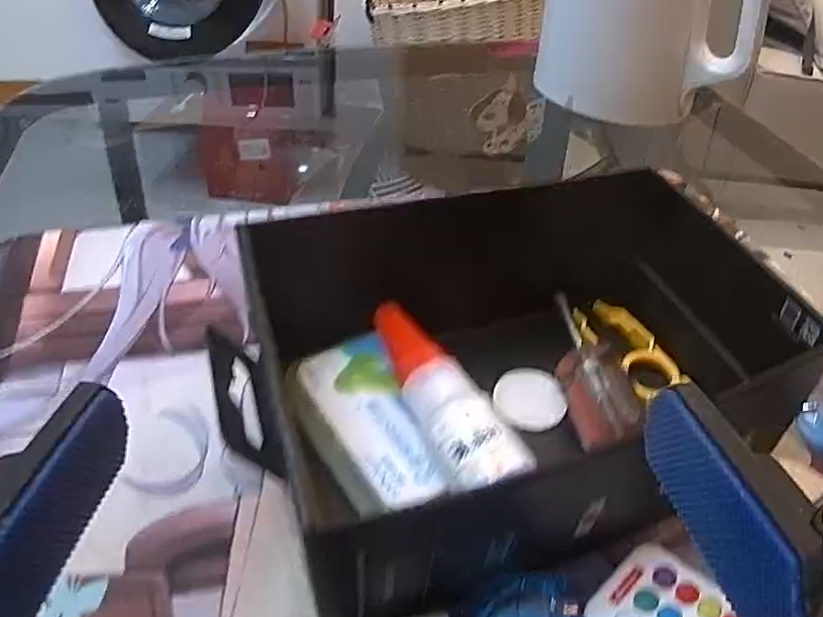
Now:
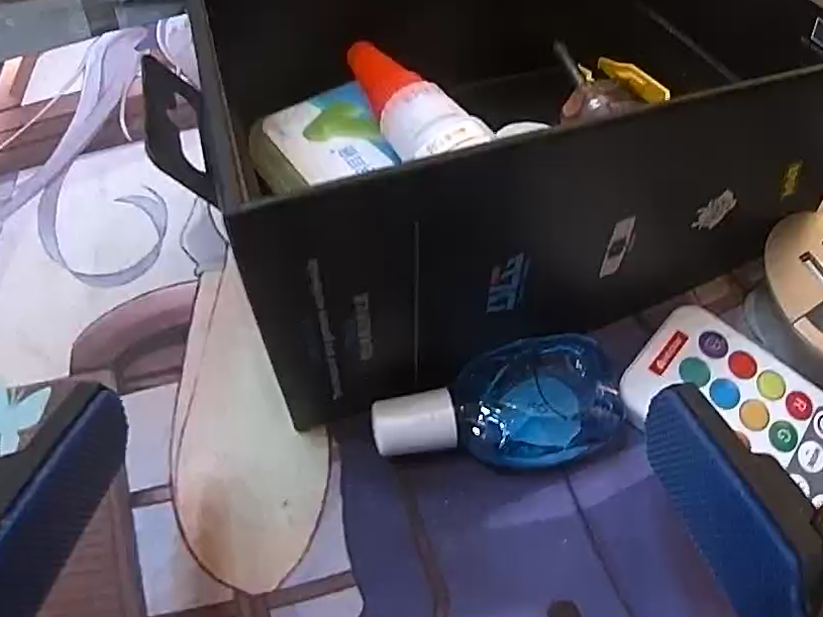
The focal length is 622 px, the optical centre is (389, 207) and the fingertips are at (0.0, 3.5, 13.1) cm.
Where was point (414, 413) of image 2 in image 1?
out of view
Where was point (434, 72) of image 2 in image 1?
[451, 324]
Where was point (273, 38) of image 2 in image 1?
[312, 295]
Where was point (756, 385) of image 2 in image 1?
[697, 609]
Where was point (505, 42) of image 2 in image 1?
[510, 291]
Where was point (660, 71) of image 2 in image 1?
[647, 316]
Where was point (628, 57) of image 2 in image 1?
[620, 301]
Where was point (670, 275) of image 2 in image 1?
[636, 514]
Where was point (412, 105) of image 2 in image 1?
[431, 382]
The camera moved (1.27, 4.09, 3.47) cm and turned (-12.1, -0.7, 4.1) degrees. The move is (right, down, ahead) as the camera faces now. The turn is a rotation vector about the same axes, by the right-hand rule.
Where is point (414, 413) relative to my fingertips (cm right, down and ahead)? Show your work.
In image 1: out of view, so can't triangulate
Depth ≈ 13.1 cm
Right of the camera ≈ 0.6 cm
Down from the camera ≈ 4.5 cm
From the fingertips = (right, down, depth) - fingertips = (0.6, 4.5, 13.1) - (0.0, 3.5, 13.1) = (0.6, 1.0, 0.0) cm
Between the fingers? maybe
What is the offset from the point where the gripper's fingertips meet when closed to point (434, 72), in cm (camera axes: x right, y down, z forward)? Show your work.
In image 1: (451, 324)
Lens distortion: small
Without the rotation = (451, 324) rotated by (12.1, 0.7, -4.1) degrees = (461, 187)
Disparity in y = 187 - 72 = 115 px
Pixels from centre = 187 - 207 = -20 px
Depth = (focal length · move down - pixels from centre · move ahead) / disparity = (622 · 4.09 - (-20) · 3.47) / 115 = (2543.98 - (-69.4)) / 115 = 2613.38 / 115 = 22.7 cm
Right of the camera = (x - centre x) · depth / focal length = (434 - 389) · 22.7 / 622 = 1.6 cm
Down from the camera = (y - centre y) · depth / focal length = (72 - 207) · 22.7 / 622 = -4.9 cm
From the fingertips = (right, down, depth) - fingertips = (1.6, -4.9, 22.7) - (0.0, 3.5, 13.1) = (1.6, -8.4, 9.6) cm
Between the fingers? no
